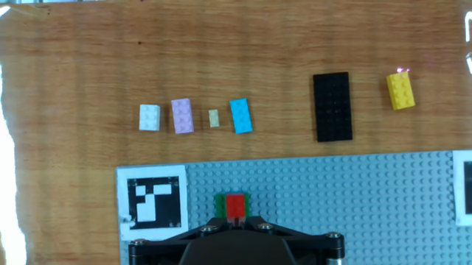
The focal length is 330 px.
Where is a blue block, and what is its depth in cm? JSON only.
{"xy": [240, 107], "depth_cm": 31.5}
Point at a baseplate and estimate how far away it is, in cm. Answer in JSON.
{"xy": [376, 197], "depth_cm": 31.6}
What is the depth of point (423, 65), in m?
0.31
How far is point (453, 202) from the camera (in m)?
0.31
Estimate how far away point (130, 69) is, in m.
0.33
